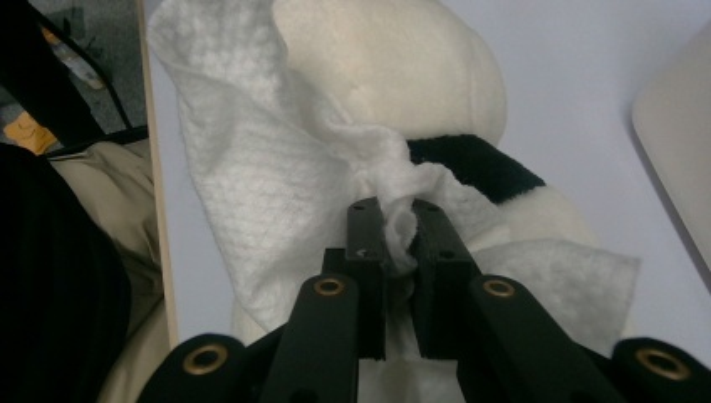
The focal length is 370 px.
1. how far between the point at (220, 358) and the wipe at (260, 160)
(1) 8.7 centimetres
(2) 3.7 centimetres
(3) 5.7 centimetres
(4) 2.4 centimetres
3
2. The point at (342, 214) is how far from the camera?
(1) 11.6 centimetres
(2) 21.9 centimetres
1
3. distance from camera to the wipe at (260, 160)?
(1) 6.7 centimetres
(2) 10.0 centimetres
2
4. Give me the range from the camera to the point at (389, 197).
(1) 11.4 centimetres
(2) 17.7 centimetres
1
5. From the camera's viewpoint, is the point at (220, 358) closer in than the point at (591, 106)?
(1) No
(2) Yes
2
